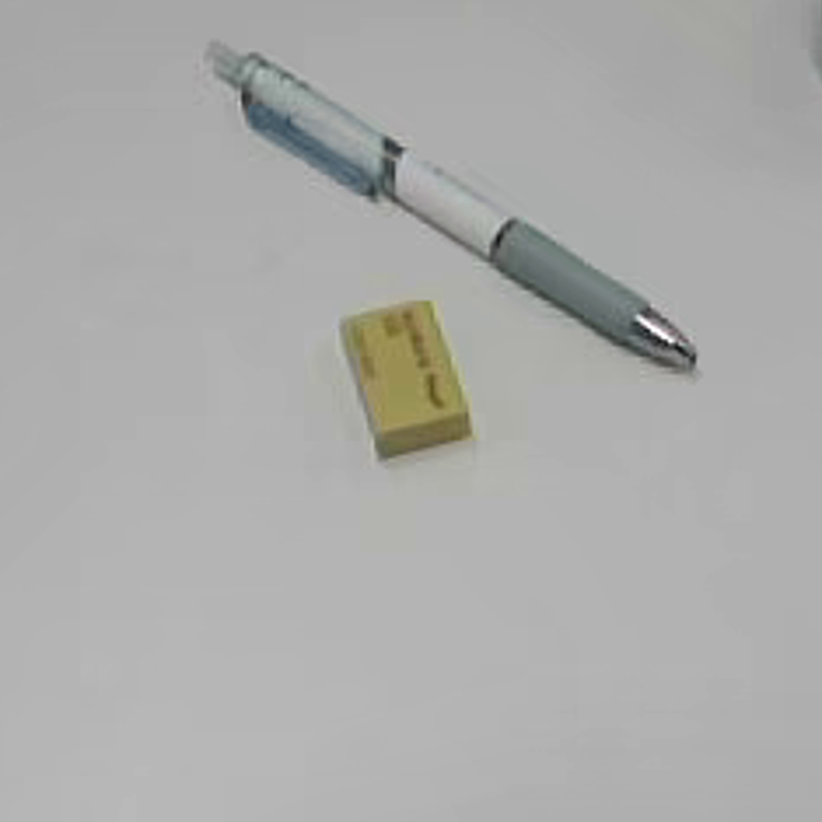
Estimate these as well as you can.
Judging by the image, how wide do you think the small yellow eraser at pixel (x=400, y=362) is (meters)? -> 0.021 m.
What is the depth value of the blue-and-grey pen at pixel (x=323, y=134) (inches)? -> 16.4 in.
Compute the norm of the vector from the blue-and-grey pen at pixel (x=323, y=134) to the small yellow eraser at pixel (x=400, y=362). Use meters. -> 0.071 m.
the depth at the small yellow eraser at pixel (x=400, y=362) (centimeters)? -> 38.2 cm.
